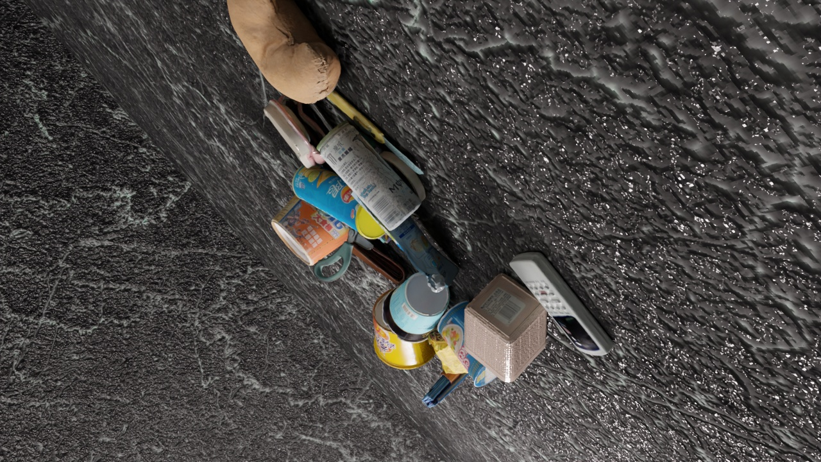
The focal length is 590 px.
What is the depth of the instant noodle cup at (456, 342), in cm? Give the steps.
Endpoints: (449, 308), (479, 387)
Real size ≈ 13.3 cm
Size in pixels = √((479 - 449)² + (387 - 308)²) = 85 px
Distance = focal length · real size / size in pixels = 590 · 13.3 / 85 = 92.3 cm
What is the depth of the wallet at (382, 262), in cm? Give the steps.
Endpoints: (354, 245), (403, 280)
Real size ≈ 11.5 cm
Size in pixels = √((403 - 354)² + (280 - 245)²) = 60 px
Distance = focal length · real size / size in pixels = 590 · 11.5 / 60 = 113.1 cm
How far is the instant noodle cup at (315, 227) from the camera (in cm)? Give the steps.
Endpoints: (284, 207), (333, 252)
Real size ≈ 13.4 cm
Size in pixels = √((333 - 284)² + (252 - 207)²) = 67 px
Distance = focal length · real size / size in pixels = 590 · 13.4 / 67 = 118.0 cm
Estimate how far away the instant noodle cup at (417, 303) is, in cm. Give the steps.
Endpoints: (428, 276), (394, 331)
Real size ≈ 11.2 cm
Size in pixels = √((428 - 394)² + (331 - 276)²) = 65 px
Distance = focal length · real size / size in pixels = 590 · 11.2 / 65 = 101.7 cm
